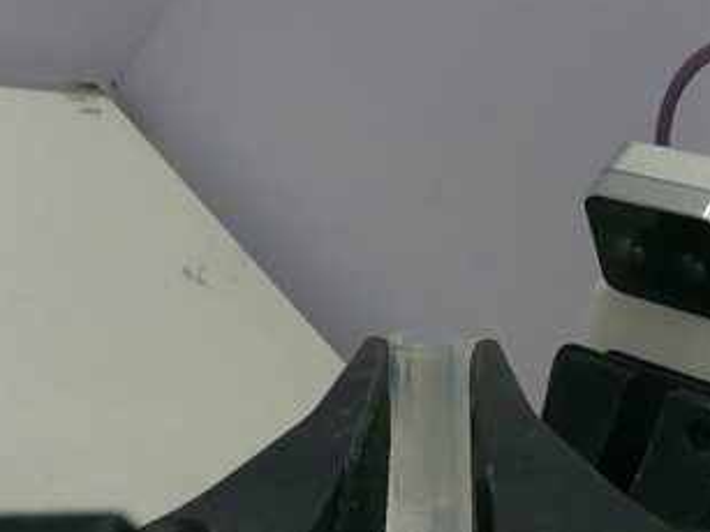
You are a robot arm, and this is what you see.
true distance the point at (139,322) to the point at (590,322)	542 millimetres
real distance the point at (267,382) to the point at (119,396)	149 millimetres
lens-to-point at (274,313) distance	879 millimetres
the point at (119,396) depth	668 millimetres
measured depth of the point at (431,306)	887 millimetres
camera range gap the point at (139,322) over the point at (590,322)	487 millimetres
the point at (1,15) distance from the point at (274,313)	371 millimetres
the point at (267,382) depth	784 millimetres
